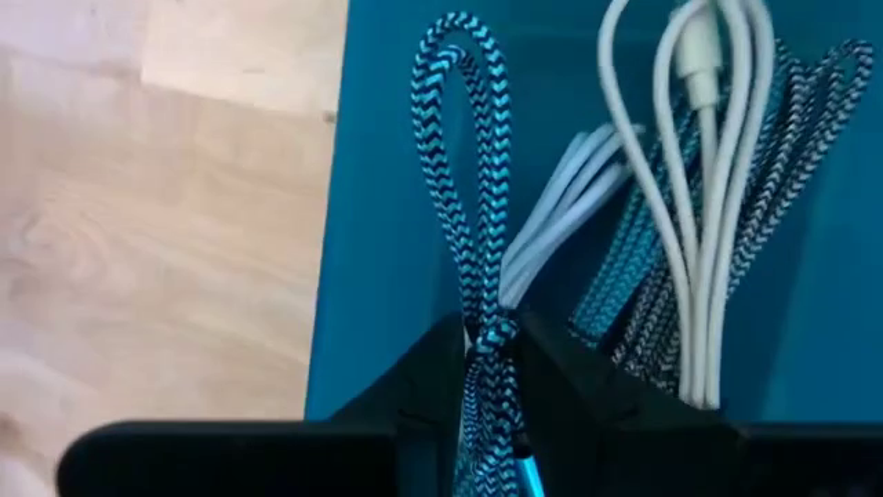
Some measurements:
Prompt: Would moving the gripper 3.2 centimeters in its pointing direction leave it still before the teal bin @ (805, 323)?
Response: No

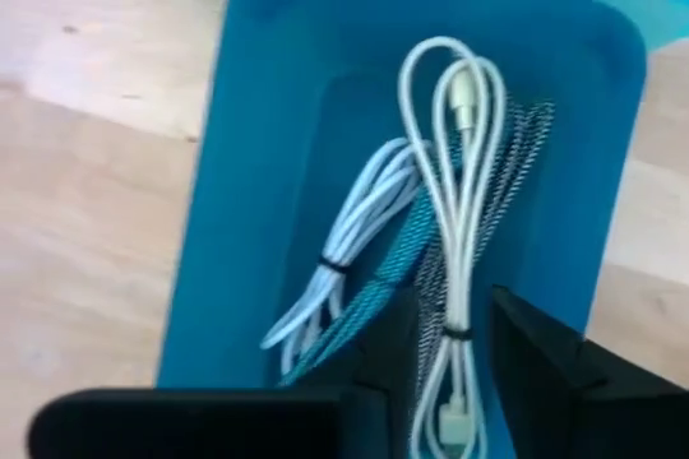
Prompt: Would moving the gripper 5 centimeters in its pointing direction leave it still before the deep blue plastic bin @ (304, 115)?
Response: Yes

